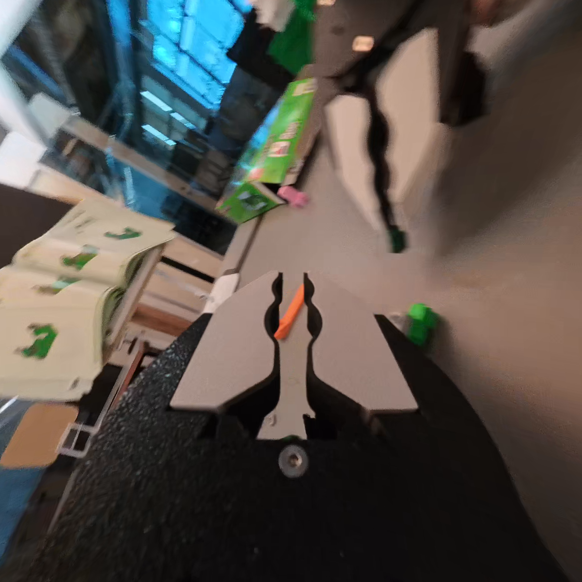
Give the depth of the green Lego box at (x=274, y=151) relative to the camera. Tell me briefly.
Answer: Approximately 43.1cm.
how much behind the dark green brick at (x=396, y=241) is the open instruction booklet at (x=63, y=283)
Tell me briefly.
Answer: 22.6cm.
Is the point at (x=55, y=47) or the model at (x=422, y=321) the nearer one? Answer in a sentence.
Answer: Pretty sure it's the model at (x=422, y=321).
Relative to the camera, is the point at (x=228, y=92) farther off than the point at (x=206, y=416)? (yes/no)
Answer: Yes.
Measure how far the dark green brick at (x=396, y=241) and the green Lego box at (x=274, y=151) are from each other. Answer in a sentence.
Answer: It's about 36.2cm.
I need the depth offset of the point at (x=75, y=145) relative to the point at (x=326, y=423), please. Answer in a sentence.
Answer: That's about 303.3cm.
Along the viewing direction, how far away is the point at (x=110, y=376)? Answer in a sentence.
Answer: The depth is 217.5cm.
